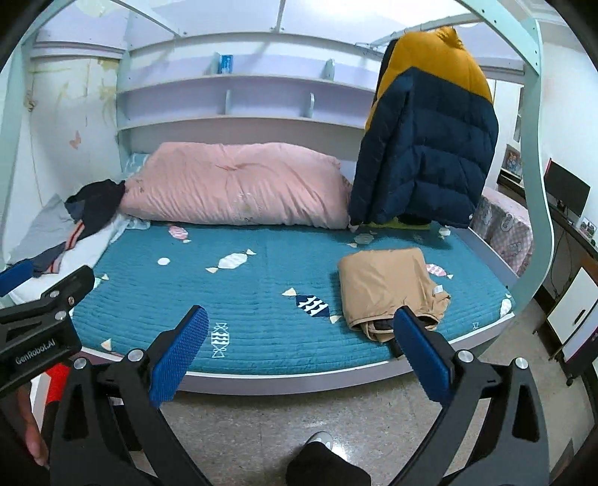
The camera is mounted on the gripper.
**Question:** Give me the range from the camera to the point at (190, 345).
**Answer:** About 95 mm from the camera.

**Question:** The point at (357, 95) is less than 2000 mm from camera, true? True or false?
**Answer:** True

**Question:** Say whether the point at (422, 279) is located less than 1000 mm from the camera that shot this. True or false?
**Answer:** True

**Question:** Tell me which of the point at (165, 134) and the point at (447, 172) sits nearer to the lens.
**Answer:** The point at (447, 172), I think.

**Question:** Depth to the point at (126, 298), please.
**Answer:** It's roughly 484 mm from the lens.

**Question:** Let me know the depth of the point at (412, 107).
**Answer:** Around 604 mm.

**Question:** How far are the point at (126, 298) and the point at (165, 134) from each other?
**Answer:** I get 1167 mm.

